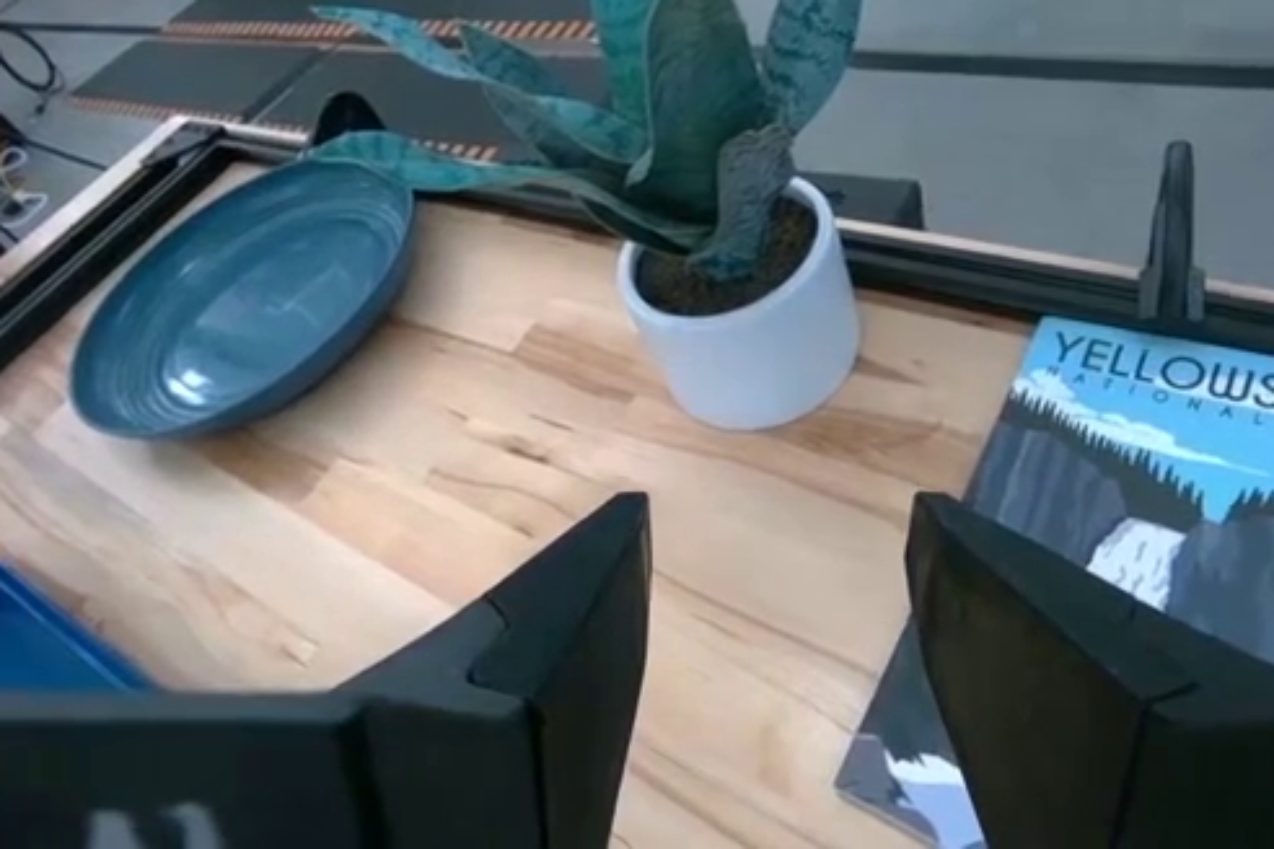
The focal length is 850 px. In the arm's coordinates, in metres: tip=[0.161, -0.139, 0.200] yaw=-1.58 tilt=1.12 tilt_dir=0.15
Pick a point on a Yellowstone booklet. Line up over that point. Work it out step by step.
Yellowstone booklet: at (1251, 482)
Spot straight below the gripper: below the picture
Offset right in the picture ≈ 0.133 m
Offset up in the picture ≈ 0.123 m
Picture right, in the arm's axes = (cos(yaw), sin(yaw)) = (cos(-1.58), sin(-1.58)) = (-0.009, -1.000)
Picture up, in the arm's axes = (-sin(yaw), cos(yaw)) = (1.000, -0.009)
Move = offset right × picture right + offset up × picture up = 0.133 × (-0.009, -1.000) + 0.123 × (1.000, -0.009) = (0.122, -0.134) m
New position = tip + move = (0.161, -0.139) + (0.122, -0.134) = (0.283, -0.273) m
Length of the move = √(0.122² + (-0.134)²) = 0.181 m
Lined up before the move (within 0.02 m)? 0.181 ≥ 0.02, so no
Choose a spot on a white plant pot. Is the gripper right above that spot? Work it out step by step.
White plant pot: at (757, 358)
Spot straight below the gripper: below the picture
Offset right in the picture ≈ -0.039 m
Offset up in the picture ≈ 0.193 m
Picture right, in the arm's axes = (cos(yaw), sin(yaw)) = (cos(-1.58), sin(-1.58)) = (-0.009, -1.000)
Picture up, in the arm's axes = (-sin(yaw), cos(yaw)) = (1.000, -0.009)
Move = offset right × picture right + offset up × picture up = -0.039 × (-0.009, -1.000) + 0.193 × (1.000, -0.009) = (0.193, 0.037) m
New position = tip + move = (0.161, -0.139) + (0.193, 0.037) = (0.354, -0.102) m
Length of the move = √(0.193² + 0.037²) = 0.197 m
Lined up (within 0.02 m)? 0.197 ≥ 0.02, so no
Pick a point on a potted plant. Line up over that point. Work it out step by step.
Potted plant: at (687, 154)
Spot straight below the gripper: below the picture
Offset right in the picture ≈ -0.033 m
Offset up in the picture ≈ 0.182 m
Picture right, in the arm's axes = (cos(yaw), sin(yaw)) = (cos(-1.58), sin(-1.58)) = (-0.009, -1.000)
Picture up, in the arm's axes = (-sin(yaw), cos(yaw)) = (1.000, -0.009)
Move = offset right × picture right + offset up × picture up = -0.033 × (-0.009, -1.000) + 0.182 × (1.000, -0.009) = (0.182, 0.031) m
New position = tip + move = (0.161, -0.139) + (0.182, 0.031) = (0.343, -0.108) m
Length of the move = √(0.182² + 0.031²) = 0.185 m
Lined up before the move (within 0.02 m)? 0.185 ≥ 0.02, so no
